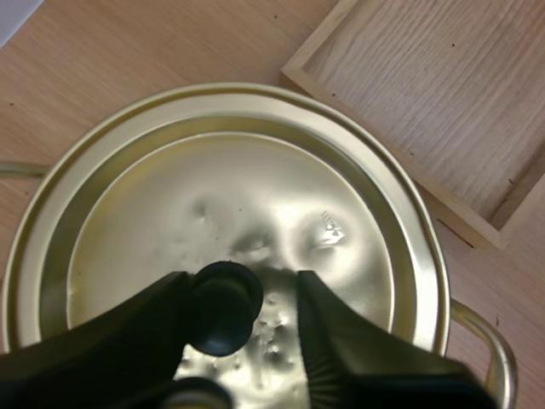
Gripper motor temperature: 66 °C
Prompt: What is the depth value of the black knob at [223, 294] in cm? Digits only.
Response: 11.4

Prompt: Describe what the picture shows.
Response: A dark gripper is over a gold-coloured metal pot with a lid and a black knob, next to a wooden tray on a wooden surface.

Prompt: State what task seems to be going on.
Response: Grasping the pot lid's knob.

Prompt: If you stretched a string from the black knob at [223, 294] straight to the lid at [256, 188], how long would it be in cm? Digits only.
Response: 4.3

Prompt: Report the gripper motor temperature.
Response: The gripper motor temperature is 66 °C.

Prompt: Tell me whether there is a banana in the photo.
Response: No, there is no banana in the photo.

